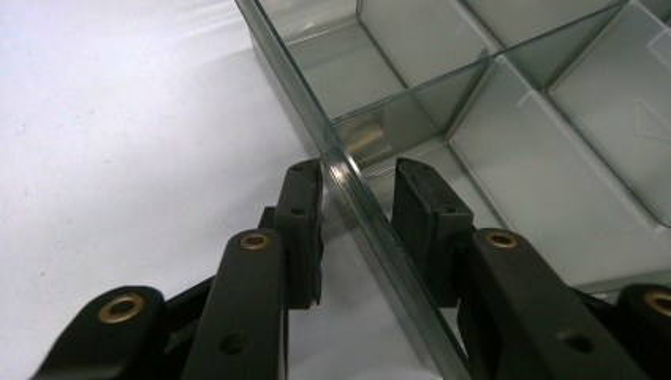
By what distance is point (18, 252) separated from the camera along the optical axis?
0.338 ft

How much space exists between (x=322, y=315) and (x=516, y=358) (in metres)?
0.06

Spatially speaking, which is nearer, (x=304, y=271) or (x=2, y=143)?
(x=304, y=271)

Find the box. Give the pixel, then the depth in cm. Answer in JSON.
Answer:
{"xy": [505, 119], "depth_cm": 9.3}

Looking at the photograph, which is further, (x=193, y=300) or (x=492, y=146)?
(x=492, y=146)

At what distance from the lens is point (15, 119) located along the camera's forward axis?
12.0 centimetres

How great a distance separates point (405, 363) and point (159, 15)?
0.16 m

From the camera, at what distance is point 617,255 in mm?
81

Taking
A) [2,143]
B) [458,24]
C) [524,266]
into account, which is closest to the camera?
[524,266]

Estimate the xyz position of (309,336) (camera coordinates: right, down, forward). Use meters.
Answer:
(-0.008, 0.042, 0.098)

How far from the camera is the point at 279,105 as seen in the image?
5.02 inches

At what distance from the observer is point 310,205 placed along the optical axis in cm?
7.4

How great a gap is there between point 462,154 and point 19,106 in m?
0.16

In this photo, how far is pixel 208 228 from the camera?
0.11 meters

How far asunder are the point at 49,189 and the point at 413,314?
0.12 m

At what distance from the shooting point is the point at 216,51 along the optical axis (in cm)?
13.6

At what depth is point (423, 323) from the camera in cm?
6.6

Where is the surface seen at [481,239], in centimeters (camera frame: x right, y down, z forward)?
(2.8, 0.9, 6.5)
